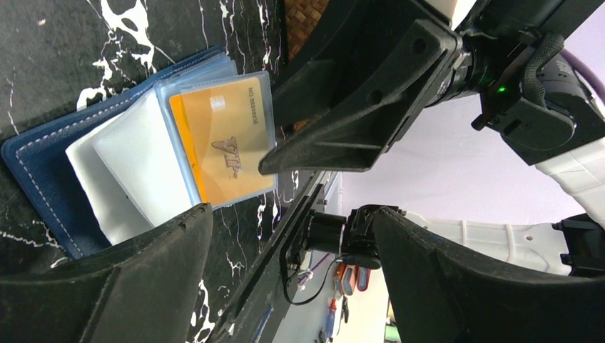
which one is more distant the orange-tan credit card or the card holder at x=34, y=156
The orange-tan credit card.
How wide is the orange-tan credit card from the gripper's point of view?
5 centimetres.
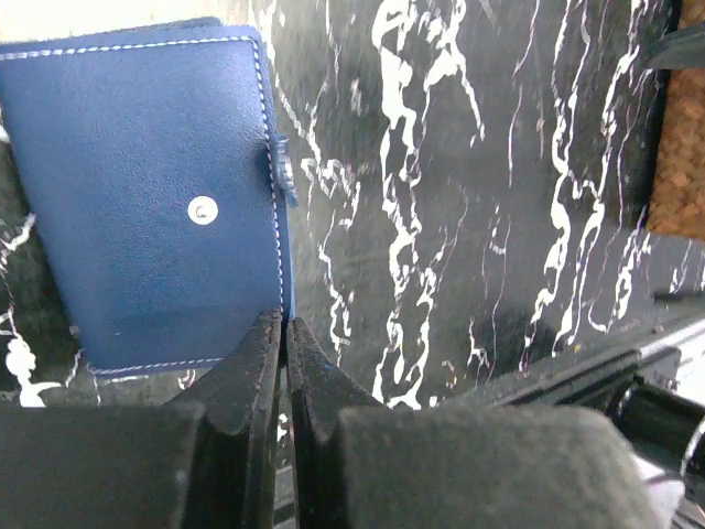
How wide is the navy card holder from the gripper's point of view?
8 centimetres.
